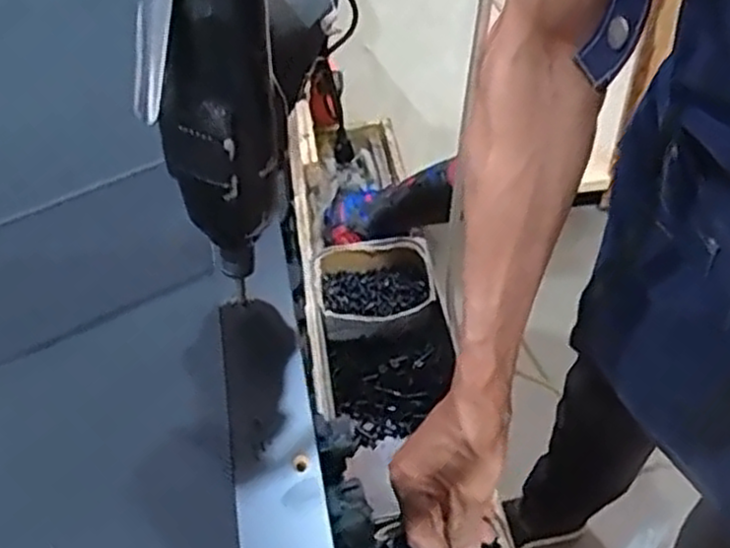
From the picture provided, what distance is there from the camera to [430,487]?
545mm

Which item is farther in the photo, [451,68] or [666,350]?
[451,68]

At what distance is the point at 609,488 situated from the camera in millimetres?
1079

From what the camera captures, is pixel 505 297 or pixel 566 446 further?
pixel 566 446

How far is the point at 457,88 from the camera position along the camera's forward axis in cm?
143.7

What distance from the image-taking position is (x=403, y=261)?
0.834 metres

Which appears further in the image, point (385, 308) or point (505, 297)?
point (385, 308)

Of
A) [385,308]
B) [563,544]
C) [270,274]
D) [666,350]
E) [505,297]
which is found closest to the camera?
[270,274]

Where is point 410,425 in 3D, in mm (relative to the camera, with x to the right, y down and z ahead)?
(45, 152, 762)

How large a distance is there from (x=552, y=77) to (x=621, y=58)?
4.02 inches

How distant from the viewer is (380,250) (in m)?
0.832

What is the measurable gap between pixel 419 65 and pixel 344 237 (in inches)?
23.98

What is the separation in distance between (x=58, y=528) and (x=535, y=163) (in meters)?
0.342

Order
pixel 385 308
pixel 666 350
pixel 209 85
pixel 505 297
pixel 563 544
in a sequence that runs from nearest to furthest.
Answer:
pixel 209 85 < pixel 505 297 < pixel 666 350 < pixel 385 308 < pixel 563 544

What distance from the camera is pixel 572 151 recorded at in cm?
48.0

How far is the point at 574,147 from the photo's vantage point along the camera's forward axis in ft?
1.574

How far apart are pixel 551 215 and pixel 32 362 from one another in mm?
325

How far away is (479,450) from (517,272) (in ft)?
0.420

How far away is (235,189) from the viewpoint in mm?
346

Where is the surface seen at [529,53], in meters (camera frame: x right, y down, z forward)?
(0.097, -0.129, 0.446)

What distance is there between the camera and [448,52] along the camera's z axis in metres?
1.414

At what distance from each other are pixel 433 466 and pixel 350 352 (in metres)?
0.256

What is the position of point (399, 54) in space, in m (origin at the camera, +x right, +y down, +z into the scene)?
(0.063, -0.397, 1.379)
